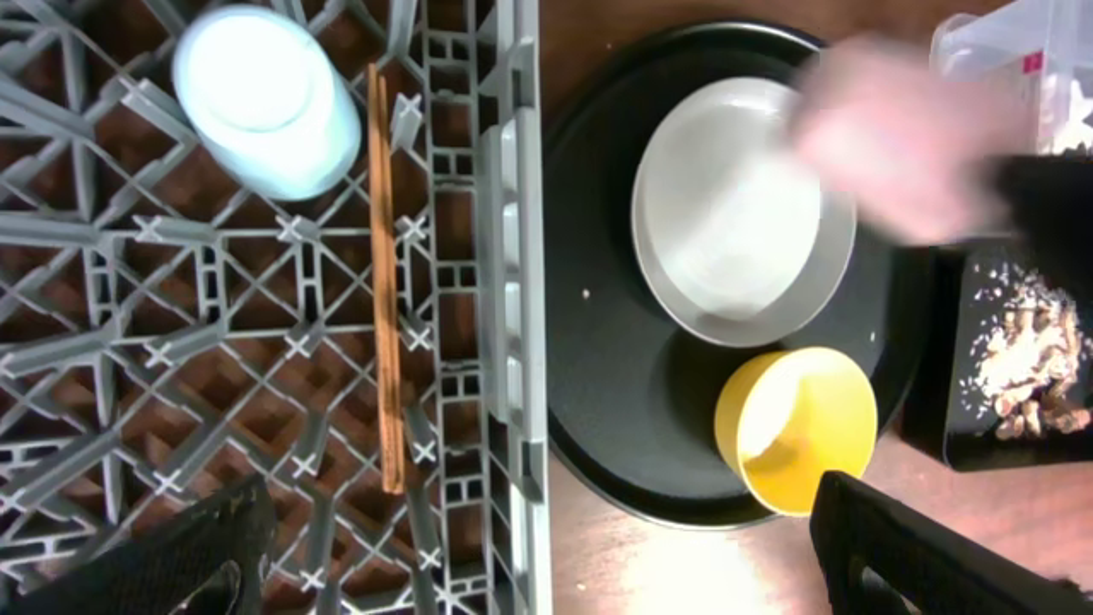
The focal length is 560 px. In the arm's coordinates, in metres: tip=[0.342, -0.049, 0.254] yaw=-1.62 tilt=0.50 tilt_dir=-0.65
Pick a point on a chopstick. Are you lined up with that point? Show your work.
Chopstick: pixel (385, 291)
Going straight down, the gripper lands at: (422, 343)
Offset right in the image ≈ -0.022 m
Offset up in the image ≈ 0.031 m
Image right, in the arm's axes = (cos(yaw), sin(yaw)) = (cos(-1.62), sin(-1.62)) = (-0.049, -0.999)
Image up, in the arm's axes = (-sin(yaw), cos(yaw)) = (0.999, -0.049)
Move = offset right · image right + offset up · image up = -0.022 · (-0.049, -0.999) + 0.031 · (0.999, -0.049) = (0.032, 0.020) m
New position = tip + move = (0.342, -0.049) + (0.032, 0.020) = (0.374, -0.029) m
Length of the move = √(0.032² + 0.020²) = 0.038 m
Lined up (within 0.02 m)? 0.038 ≥ 0.02, so no
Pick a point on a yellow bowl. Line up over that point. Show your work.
Yellow bowl: pixel (794, 424)
Going straight down, the gripper lands at: (422, 343)
Offset right in the image ≈ 0.289 m
Offset up in the image ≈ -0.073 m
Image right, in the arm's axes = (cos(yaw), sin(yaw)) = (cos(-1.62), sin(-1.62)) = (-0.049, -0.999)
Image up, in the arm's axes = (-sin(yaw), cos(yaw)) = (0.999, -0.049)
Move = offset right · image right + offset up · image up = 0.289 · (-0.049, -0.999) + (-0.073) · (0.999, -0.049) = (-0.087, -0.285) m
New position = tip + move = (0.342, -0.049) + (-0.087, -0.285) = (0.255, -0.334) m
Length of the move = √((-0.087)² + (-0.285)²) = 0.298 m
Lined up to begin with (within 0.02 m)? 0.298 ≥ 0.02, so no
